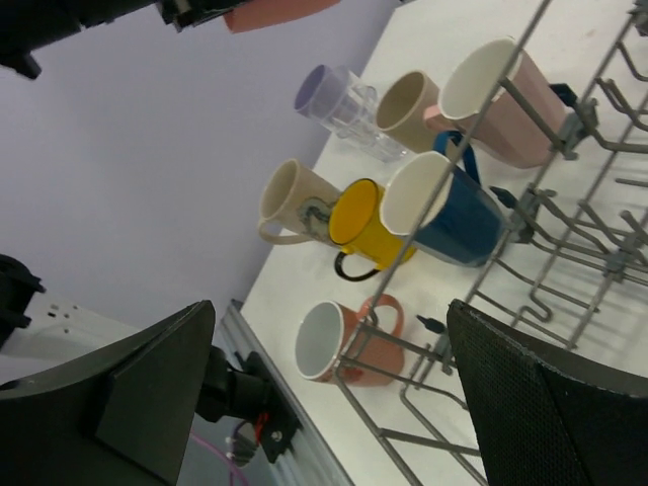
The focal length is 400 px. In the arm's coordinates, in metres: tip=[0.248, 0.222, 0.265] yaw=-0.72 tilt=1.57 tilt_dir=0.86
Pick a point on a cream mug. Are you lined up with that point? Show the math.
Cream mug: pixel (298, 199)
Where the gripper would land if lowered vertically: (608, 422)
Error right in the picture ~ -0.204 m
Error up in the picture ~ 0.293 m
Picture right, in the arm's axes = (cos(yaw), sin(yaw)) = (cos(-0.72), sin(-0.72)) = (0.752, -0.659)
Picture up, in the arm's axes = (-sin(yaw), cos(yaw)) = (0.659, 0.752)
Move = error right * picture right + error up * picture up = -0.204 * (0.752, -0.659) + 0.293 * (0.659, 0.752) = (0.040, 0.355) m
New position = tip + move = (0.248, 0.222) + (0.040, 0.355) = (0.288, 0.577) m
Length of the move = sqrt(0.040**2 + 0.355**2) = 0.357 m
Lined up (within 0.02 m)? 0.357 >= 0.02, so no
